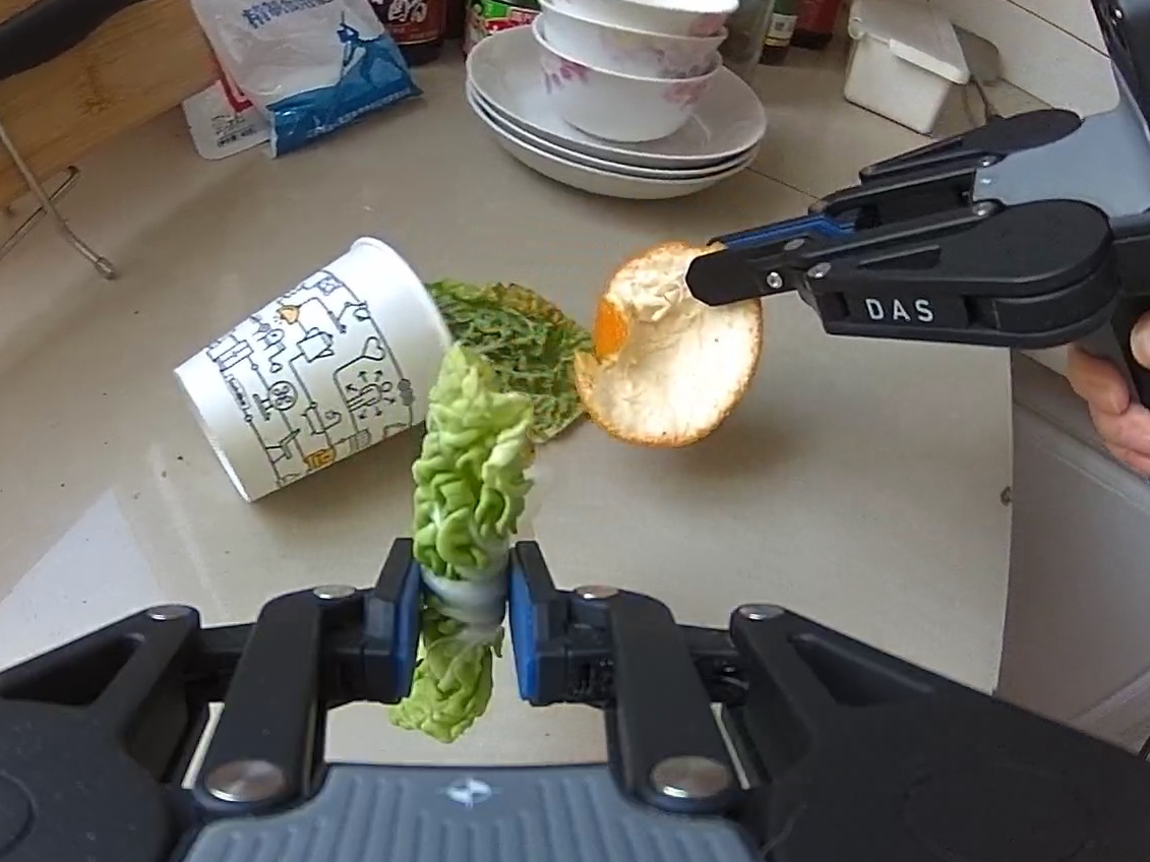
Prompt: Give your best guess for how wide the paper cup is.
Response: ~0.058 m

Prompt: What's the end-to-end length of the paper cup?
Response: ~0.085 m

